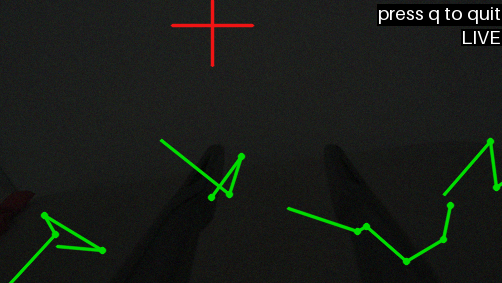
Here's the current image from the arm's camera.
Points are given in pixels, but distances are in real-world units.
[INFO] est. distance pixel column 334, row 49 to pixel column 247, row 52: 7.9 in
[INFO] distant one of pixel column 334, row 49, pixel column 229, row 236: Pixel column 334, row 49
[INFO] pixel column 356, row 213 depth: 3.0 in
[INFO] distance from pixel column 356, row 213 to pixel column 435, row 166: 15.2 in
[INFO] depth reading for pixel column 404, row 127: 23.5 in
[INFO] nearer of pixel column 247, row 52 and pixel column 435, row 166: Pixel column 435, row 166
